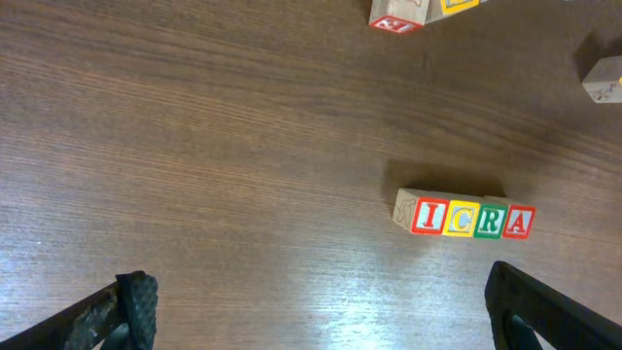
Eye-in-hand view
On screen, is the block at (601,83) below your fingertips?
No.

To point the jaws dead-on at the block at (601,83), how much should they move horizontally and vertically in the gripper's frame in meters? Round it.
0.26 m right / 0.02 m up.

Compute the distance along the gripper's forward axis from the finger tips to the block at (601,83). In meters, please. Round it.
Approx. 0.22 m.

